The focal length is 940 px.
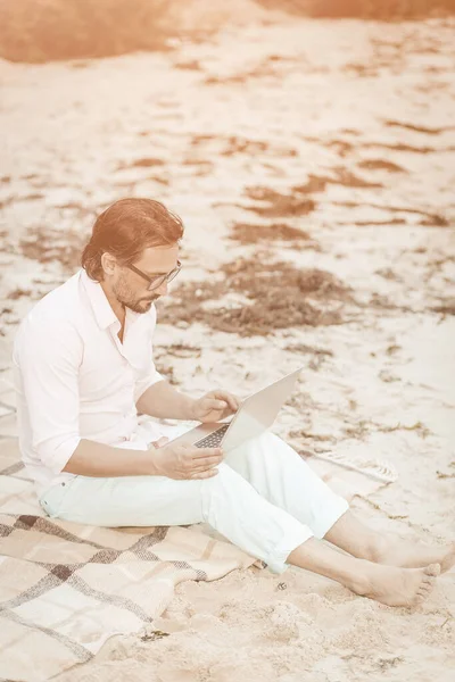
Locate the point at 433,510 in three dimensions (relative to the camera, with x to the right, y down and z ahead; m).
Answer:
(0.80, 0.66, 3.63)

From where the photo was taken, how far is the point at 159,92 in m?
10.3

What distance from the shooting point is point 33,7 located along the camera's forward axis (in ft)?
35.1

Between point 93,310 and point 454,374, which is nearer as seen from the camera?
point 93,310

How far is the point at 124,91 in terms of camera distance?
10.3 m

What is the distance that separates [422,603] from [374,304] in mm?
3423

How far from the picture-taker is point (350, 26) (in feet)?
38.1

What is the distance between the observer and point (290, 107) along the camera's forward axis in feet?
32.7

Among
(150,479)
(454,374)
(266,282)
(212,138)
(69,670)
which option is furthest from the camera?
(212,138)

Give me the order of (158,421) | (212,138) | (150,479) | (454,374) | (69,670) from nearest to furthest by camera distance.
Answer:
1. (69,670)
2. (150,479)
3. (158,421)
4. (454,374)
5. (212,138)

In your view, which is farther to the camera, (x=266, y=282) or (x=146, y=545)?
(x=266, y=282)

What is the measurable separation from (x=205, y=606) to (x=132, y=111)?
7.84 metres

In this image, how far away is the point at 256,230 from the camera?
297 inches

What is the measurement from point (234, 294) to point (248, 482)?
3202 mm

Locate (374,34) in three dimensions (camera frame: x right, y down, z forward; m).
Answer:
(1.80, -3.74, 11.45)

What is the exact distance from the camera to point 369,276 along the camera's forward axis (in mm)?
6605

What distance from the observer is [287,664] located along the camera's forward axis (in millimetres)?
2533

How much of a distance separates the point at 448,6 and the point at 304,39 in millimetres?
1870

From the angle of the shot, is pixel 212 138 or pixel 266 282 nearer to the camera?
pixel 266 282

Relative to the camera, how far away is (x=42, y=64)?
35.2ft

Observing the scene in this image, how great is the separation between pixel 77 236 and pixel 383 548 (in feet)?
15.9

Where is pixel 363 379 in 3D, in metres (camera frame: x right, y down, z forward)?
(0.72, 0.20, 4.96)

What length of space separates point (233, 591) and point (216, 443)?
46 cm
